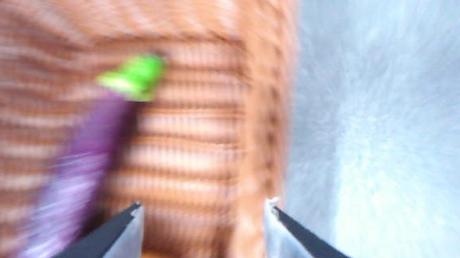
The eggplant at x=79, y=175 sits 11 centimetres from the gripper's fingertips.
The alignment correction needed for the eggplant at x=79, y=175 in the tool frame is 8 centimetres left and 2 centimetres down.
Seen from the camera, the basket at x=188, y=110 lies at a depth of 24 centimetres.
